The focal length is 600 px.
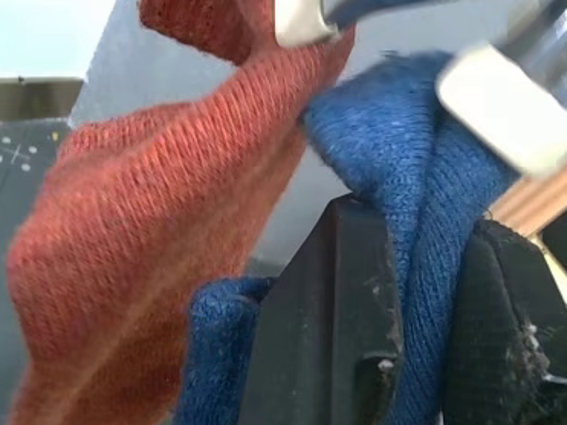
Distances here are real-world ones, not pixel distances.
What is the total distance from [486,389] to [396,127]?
0.119 feet

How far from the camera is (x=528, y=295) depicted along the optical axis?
2.71 inches

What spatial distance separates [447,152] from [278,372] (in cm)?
3.8

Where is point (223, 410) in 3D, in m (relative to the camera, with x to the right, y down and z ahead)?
(-0.009, 0.029, 0.092)

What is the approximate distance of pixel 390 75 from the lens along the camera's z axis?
9.2 centimetres

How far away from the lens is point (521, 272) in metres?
0.073

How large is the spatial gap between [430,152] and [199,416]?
0.052 metres

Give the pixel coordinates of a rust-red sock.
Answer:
(130, 222)

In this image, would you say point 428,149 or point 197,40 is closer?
point 428,149

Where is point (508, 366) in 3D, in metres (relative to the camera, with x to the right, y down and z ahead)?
(0.025, 0.017, 0.065)

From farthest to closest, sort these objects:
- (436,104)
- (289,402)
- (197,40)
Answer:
(197,40) > (436,104) > (289,402)

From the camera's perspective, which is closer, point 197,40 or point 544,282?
point 544,282

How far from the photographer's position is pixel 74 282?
0.103 meters

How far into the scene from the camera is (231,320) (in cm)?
8.9

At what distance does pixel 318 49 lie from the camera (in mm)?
106

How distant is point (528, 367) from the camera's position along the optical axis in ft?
0.201

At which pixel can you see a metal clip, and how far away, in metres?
[483,98], 0.080 metres

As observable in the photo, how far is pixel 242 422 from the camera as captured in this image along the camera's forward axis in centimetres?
6.6
